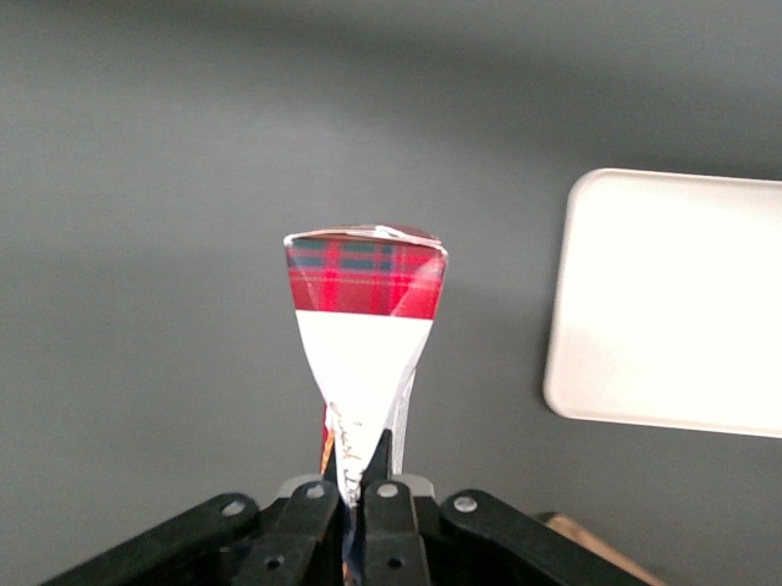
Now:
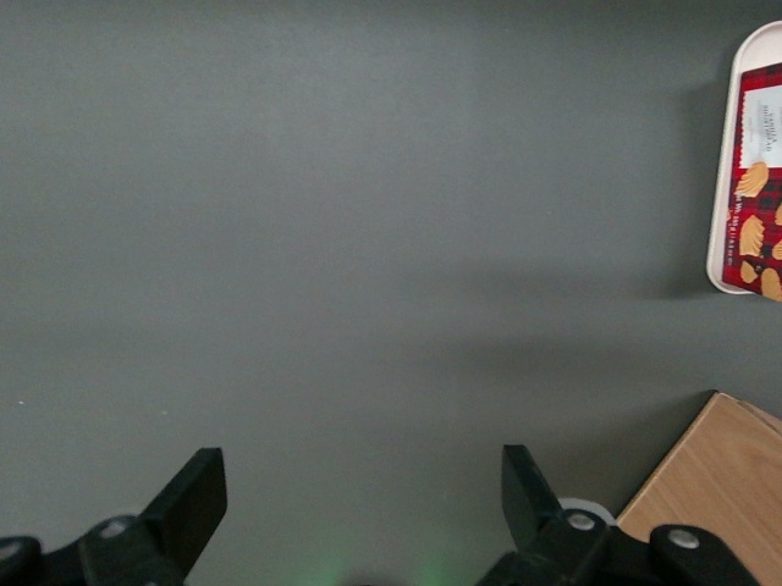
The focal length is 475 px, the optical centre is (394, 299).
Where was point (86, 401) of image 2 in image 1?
out of view
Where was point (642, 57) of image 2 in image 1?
[491, 181]
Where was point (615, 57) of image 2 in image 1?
[466, 177]
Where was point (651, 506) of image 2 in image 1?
out of view
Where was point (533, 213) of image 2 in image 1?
hidden
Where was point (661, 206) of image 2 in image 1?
[506, 323]
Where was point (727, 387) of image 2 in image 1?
[567, 512]
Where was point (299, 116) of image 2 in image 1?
[161, 188]
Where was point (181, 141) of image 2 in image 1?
[39, 194]
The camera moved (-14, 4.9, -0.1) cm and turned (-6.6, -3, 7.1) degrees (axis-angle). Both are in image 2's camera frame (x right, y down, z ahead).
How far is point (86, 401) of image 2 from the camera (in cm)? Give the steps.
In image 1: out of view, so can't triangulate
Estimated depth ~ 63.1 cm
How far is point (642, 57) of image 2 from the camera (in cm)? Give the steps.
In image 1: (491, 181)
Lens distortion: small
With the camera's turn undone = (491, 181) rotated by (6.6, 3, -7.1) degrees = (502, 106)
Parallax in x = 502 - 642 = -140 px
Pixels from centre = 502 - 394 = 108 px
Depth = (focal length * move right - pixels from centre * move ahead) / parallax = (475 * (-14) - 108 * (-0.1)) / (-140) = (-6650 - (-10.8)) / (-140) = -6639.2 / (-140) = 47.4 cm
